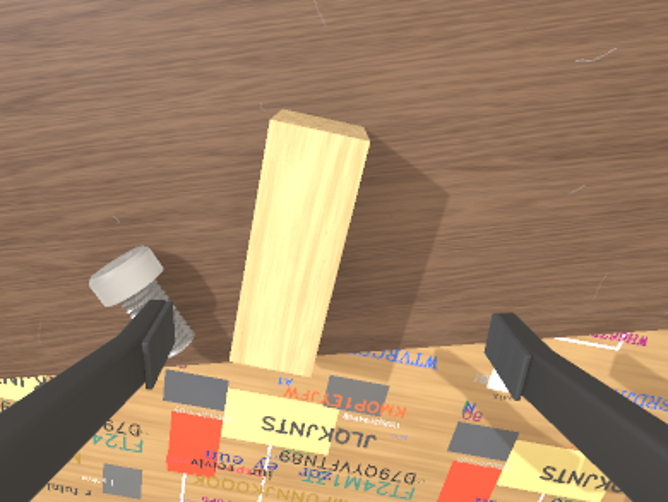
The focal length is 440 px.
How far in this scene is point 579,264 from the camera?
0.727 feet

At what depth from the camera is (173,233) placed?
216mm

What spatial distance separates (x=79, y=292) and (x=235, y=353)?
0.326ft

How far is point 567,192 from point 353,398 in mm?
154

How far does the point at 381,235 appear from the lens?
21.6 centimetres

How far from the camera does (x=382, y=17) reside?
178 millimetres

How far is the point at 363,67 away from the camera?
0.609ft

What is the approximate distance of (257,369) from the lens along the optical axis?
0.812ft

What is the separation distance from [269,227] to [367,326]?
9.1 centimetres

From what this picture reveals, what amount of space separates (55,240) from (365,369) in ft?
0.573

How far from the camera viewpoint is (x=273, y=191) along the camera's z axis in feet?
0.544

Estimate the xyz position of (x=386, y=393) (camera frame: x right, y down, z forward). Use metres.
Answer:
(0.029, 0.079, 0.253)

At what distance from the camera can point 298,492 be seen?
0.932ft

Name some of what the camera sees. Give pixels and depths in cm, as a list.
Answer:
- bolt [134, 290]: 19.6 cm
- block [297, 239]: 17.4 cm

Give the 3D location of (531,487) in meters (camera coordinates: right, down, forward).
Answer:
(0.119, 0.142, 0.280)
